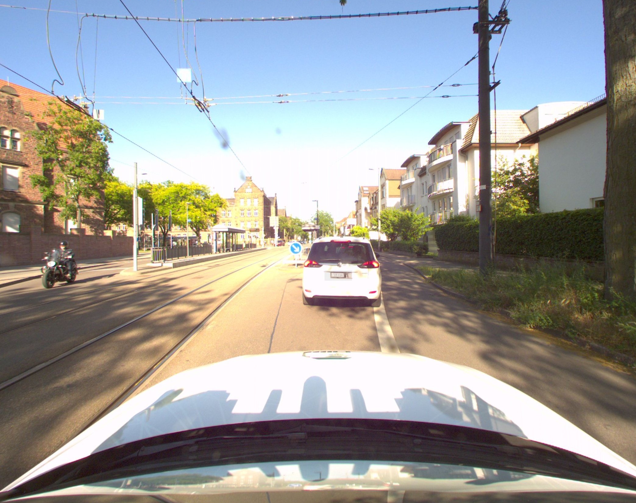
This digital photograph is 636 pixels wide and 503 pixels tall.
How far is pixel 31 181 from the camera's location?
29150 millimetres

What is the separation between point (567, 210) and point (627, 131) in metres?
6.27

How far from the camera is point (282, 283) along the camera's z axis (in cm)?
1060

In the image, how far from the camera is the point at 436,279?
10.4 meters

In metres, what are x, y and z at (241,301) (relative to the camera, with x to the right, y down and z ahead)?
(-1.94, 1.25, 7.65)

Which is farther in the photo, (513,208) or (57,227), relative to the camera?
(57,227)

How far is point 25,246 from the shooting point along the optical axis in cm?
2001

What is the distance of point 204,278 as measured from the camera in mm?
12707

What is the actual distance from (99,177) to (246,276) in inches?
1208

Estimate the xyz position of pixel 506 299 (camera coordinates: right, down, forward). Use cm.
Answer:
(397, 100, 620)

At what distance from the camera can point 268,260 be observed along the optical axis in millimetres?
22653

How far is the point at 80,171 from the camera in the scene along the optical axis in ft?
99.2

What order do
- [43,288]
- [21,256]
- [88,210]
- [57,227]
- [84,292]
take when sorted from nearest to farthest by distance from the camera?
[84,292] → [43,288] → [21,256] → [57,227] → [88,210]

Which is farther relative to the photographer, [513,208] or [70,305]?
[513,208]

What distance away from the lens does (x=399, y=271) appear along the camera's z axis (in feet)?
47.8

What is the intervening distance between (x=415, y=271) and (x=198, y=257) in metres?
17.1

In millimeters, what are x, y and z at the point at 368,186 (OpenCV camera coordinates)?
(12080, -15029, 68563)

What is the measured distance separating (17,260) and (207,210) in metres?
38.2

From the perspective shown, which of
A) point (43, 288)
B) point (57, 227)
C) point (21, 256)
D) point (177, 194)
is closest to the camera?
point (43, 288)

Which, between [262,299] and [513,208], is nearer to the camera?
[262,299]

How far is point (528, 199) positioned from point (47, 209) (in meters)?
46.3

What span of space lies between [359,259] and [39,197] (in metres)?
41.6

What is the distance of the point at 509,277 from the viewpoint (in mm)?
6019
